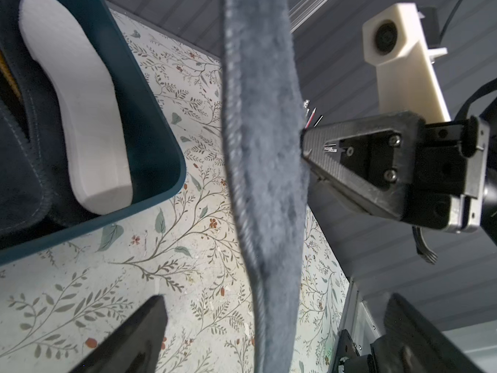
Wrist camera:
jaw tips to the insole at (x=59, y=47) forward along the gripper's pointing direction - 8.2in
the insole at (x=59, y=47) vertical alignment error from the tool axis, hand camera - 3.1in up
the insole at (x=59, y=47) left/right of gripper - Left
